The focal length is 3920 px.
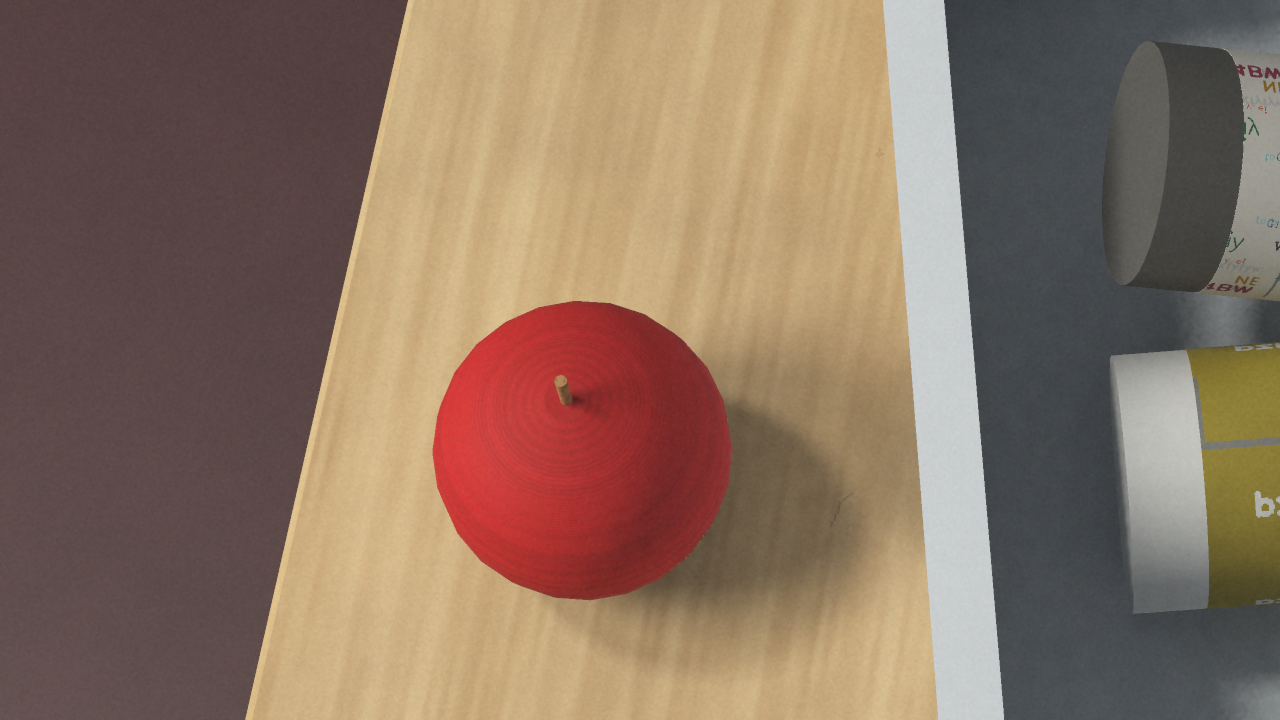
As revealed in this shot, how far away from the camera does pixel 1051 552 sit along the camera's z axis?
2.703 feet

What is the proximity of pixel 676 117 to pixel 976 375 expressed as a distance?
0.092 m

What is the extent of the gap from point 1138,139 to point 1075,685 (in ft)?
0.379

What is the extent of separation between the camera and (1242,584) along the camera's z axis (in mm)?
782

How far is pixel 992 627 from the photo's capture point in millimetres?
743

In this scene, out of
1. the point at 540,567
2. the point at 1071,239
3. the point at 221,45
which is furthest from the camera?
the point at 221,45

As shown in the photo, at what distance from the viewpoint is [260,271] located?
1735mm

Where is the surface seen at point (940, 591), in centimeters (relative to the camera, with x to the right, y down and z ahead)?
(5.7, 4.4, 74.7)

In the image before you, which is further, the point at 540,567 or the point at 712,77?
the point at 712,77

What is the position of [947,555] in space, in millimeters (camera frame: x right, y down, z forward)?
(59, 37, 750)

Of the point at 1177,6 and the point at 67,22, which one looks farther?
the point at 67,22

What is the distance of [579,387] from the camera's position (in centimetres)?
79.0

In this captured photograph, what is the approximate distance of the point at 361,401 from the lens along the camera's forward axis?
0.856 m

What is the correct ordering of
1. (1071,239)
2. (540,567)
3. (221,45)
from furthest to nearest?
(221,45) → (1071,239) → (540,567)

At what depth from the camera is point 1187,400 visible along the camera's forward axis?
778 mm

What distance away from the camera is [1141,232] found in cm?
77.5

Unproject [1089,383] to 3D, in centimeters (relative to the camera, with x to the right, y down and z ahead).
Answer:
(9.6, 0.5, 83.7)

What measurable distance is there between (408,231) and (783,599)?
12.1 cm

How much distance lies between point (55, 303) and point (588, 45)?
0.892 meters

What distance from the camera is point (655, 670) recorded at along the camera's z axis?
0.826m

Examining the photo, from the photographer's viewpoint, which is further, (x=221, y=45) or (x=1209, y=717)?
(x=221, y=45)

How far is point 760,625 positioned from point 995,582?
0.165ft

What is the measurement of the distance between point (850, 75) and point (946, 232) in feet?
0.350
